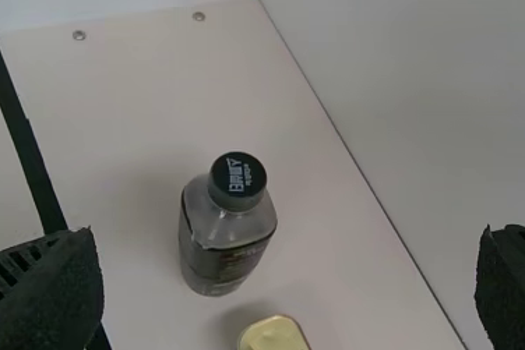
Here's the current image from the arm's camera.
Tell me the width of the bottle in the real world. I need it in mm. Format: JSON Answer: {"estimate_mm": 74}
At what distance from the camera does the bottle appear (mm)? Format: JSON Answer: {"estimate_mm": 389}
